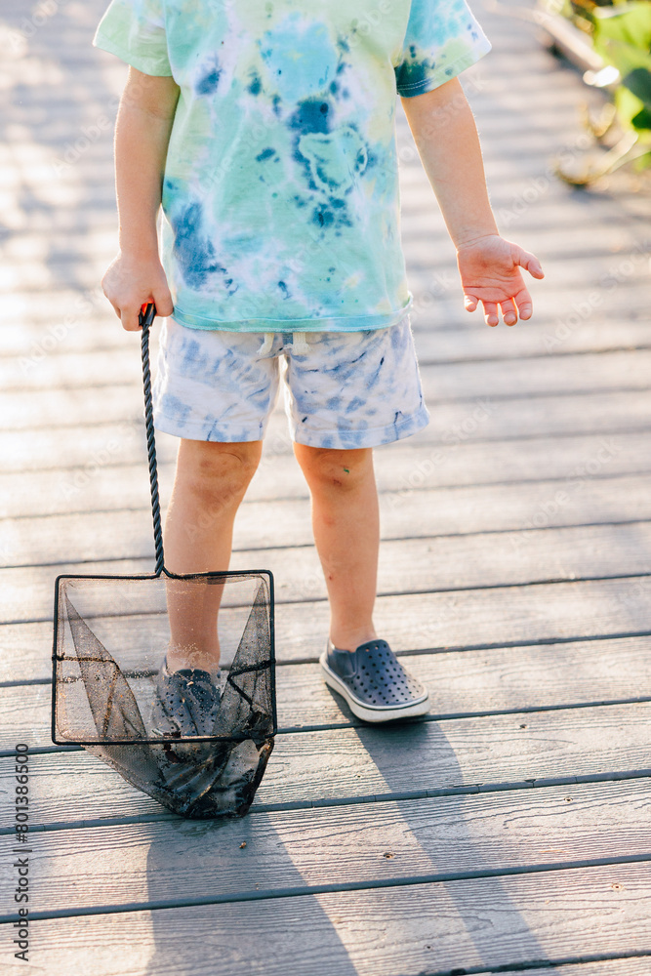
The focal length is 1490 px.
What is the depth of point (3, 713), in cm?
141.9
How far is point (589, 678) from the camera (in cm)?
147.5
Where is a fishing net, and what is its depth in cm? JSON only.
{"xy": [157, 701], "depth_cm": 135.1}
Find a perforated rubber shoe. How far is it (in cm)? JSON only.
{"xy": [374, 682], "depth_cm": 141.7}
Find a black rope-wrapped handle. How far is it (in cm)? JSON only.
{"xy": [150, 434], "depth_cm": 125.7}
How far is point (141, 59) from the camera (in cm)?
122.4
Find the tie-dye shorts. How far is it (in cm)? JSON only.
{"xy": [313, 385], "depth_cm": 129.2}
